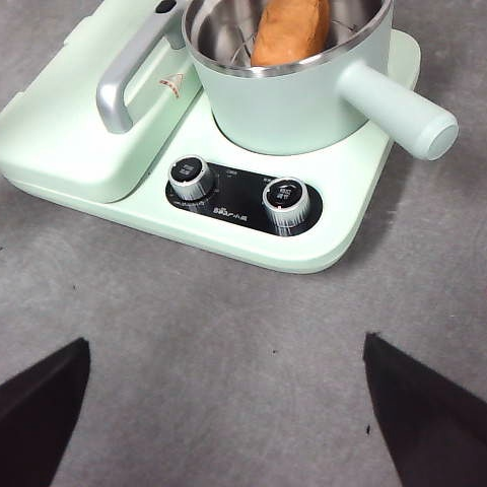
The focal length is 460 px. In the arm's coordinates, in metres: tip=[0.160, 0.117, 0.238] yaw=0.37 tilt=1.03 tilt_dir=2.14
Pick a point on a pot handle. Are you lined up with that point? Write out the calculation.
Pot handle: pixel (422, 127)
Where the gripper would land if lowered vertically: (331, 483)
Error right in the image ≈ 0.092 m
Error up in the image ≈ 0.170 m
Image right, in the arm's axes = (cos(yaw), sin(yaw)) = (cos(0.37), sin(0.37)) = (0.932, 0.362)
Image up, in the arm's axes = (-sin(yaw), cos(yaw)) = (-0.362, 0.932)
Move = error right × image right + error up × image up = 0.092 × (0.932, 0.362) + 0.170 × (-0.362, 0.932) = (0.024, 0.192) m
Target = tip + move = (0.160, 0.117) + (0.024, 0.192) = (0.184, 0.309) m
Length of the move = √(0.024² + 0.192²) = 0.193 m
Lined up (within 0.02 m)? 0.193 ≥ 0.02, so no
